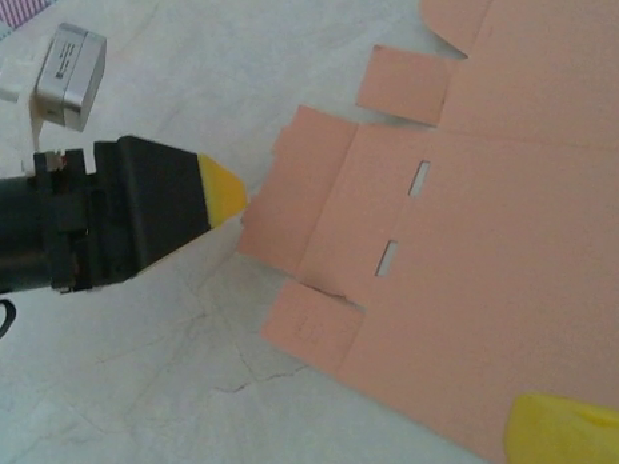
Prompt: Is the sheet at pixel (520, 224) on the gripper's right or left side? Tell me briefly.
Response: Easy: right.

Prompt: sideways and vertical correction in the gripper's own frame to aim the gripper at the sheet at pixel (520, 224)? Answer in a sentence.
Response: You'd move 12.6 centimeters right and 3.0 centimeters down.

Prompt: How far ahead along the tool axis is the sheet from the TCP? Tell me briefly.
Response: 14.2 centimeters or so.

